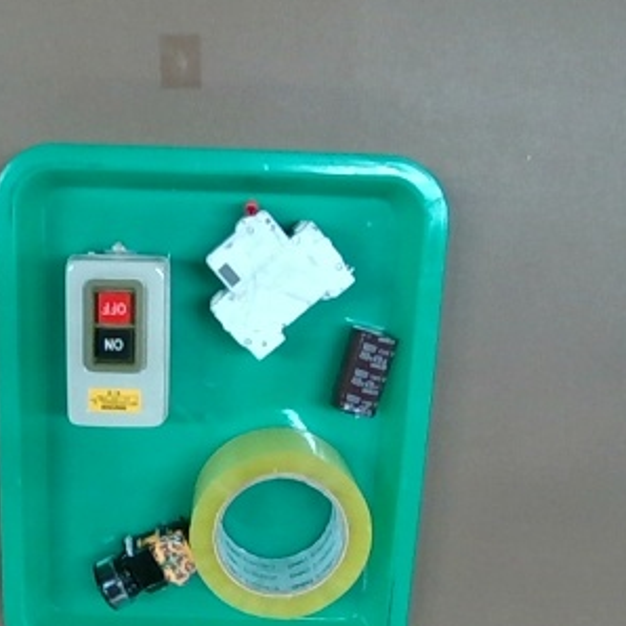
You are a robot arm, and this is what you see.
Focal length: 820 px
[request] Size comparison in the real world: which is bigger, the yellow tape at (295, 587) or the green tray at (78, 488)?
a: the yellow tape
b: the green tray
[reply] b
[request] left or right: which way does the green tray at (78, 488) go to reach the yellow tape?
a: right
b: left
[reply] a
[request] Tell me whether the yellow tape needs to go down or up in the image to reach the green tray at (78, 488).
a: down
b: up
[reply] b
